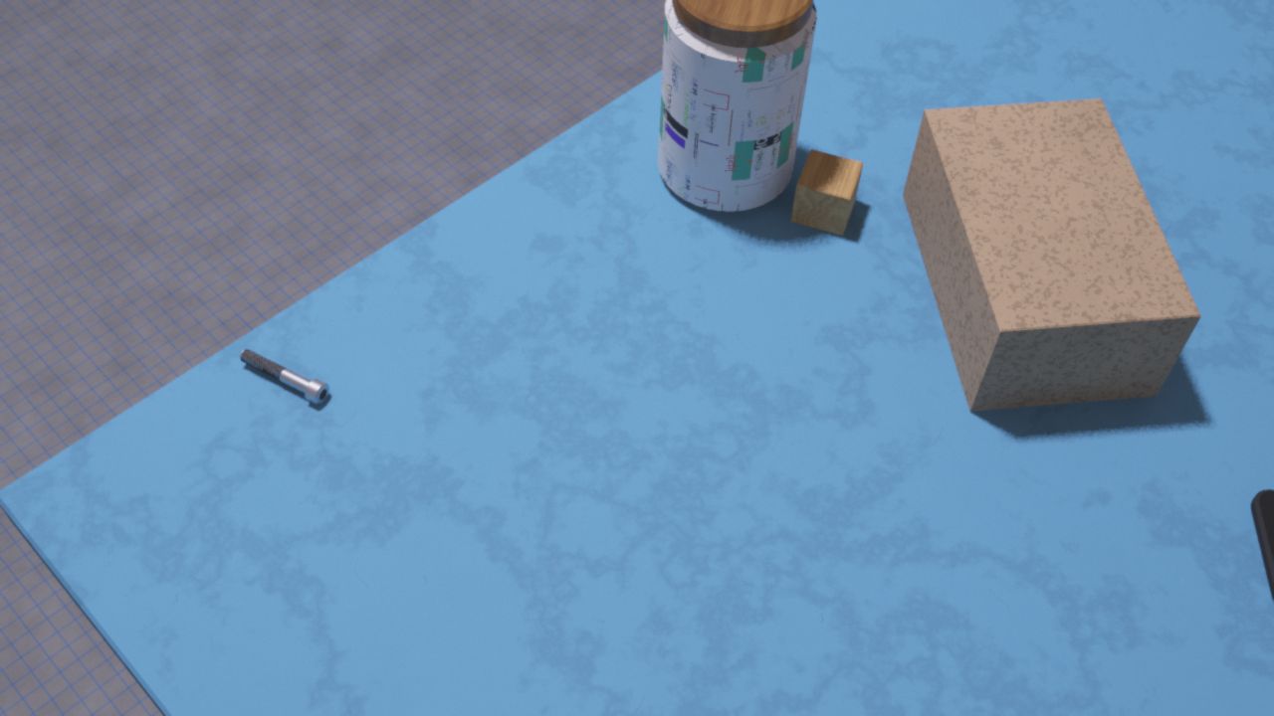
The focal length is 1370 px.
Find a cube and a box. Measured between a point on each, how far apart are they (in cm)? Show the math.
Cube: at (826, 192), depth ≈ 80.2 cm
Box: at (1044, 256), depth ≈ 72.3 cm
Offset across the image ≈ 11.2 cm
Depth offset = 80.2 - 72.3 = 7.9 cm
Straight-line distance = sqrt(offset across the image^2 + depth offset^2) = sqrt(11.2^2 + 7.9^2) = 13.7 cm
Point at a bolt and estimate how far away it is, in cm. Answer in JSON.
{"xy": [287, 376], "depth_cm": 74.2}
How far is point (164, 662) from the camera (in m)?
0.652
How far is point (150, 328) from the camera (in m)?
1.924
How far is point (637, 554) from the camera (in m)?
0.693
